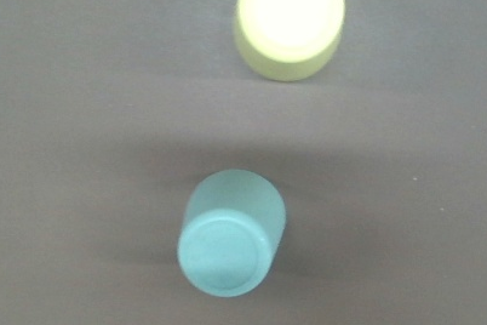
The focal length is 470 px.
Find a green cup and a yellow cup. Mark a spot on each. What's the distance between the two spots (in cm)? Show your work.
Green cup: pixel (231, 233), depth ≈ 27.7 cm
Yellow cup: pixel (290, 16), depth ≈ 24.8 cm
Difference across the image ≈ 12.2 cm
Depth difference = 27.7 − 24.8 = 2.9 cm
Distance = √(difference across the image² + depth difference²) = √(12.2² + 2.9²) = 12.5 cm
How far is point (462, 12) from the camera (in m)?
0.32
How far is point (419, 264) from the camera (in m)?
0.36
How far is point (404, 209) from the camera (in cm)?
35.3
